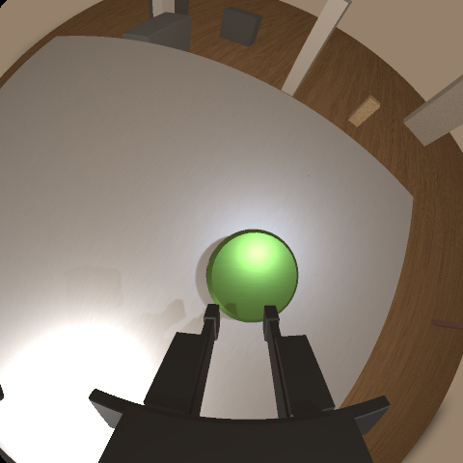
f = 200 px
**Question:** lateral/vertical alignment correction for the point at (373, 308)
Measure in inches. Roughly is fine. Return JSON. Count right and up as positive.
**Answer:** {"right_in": 7, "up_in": -3}

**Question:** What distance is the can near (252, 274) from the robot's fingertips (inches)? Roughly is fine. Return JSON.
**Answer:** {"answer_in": 2}

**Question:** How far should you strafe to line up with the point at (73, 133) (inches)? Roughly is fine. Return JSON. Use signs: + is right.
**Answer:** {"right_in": -9}

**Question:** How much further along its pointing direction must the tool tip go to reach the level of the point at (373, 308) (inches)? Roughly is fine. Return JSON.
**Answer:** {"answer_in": 4}

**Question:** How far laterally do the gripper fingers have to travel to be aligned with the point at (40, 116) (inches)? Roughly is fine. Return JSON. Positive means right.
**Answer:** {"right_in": -13}

